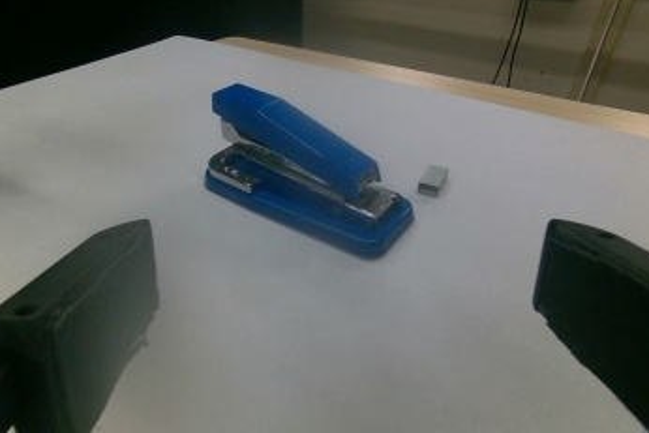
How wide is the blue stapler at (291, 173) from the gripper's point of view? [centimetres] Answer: Probably around 5.7 centimetres.
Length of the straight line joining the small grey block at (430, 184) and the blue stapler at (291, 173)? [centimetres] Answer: My estimate is 8.5 centimetres.
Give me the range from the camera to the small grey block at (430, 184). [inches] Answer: It's roughly 9.8 inches from the lens.
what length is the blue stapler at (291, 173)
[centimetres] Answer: Probably 13.0 centimetres.
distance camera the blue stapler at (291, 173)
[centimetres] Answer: Estimated at 23.7 centimetres.
